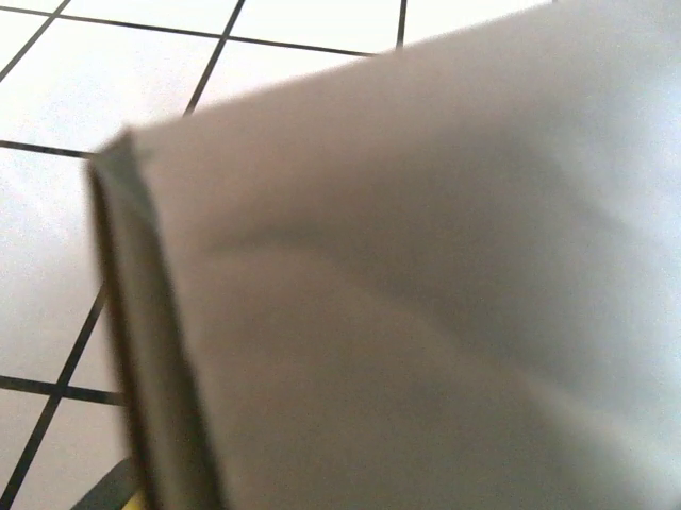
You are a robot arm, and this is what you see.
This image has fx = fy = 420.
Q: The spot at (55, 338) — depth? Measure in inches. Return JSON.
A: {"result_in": 5.7}
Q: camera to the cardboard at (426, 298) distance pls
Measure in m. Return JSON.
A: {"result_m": 0.158}
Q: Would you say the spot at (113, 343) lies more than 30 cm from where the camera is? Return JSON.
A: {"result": false}
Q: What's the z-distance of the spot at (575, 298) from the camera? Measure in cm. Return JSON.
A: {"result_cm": 15.9}
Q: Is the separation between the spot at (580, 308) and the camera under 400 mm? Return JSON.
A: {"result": true}
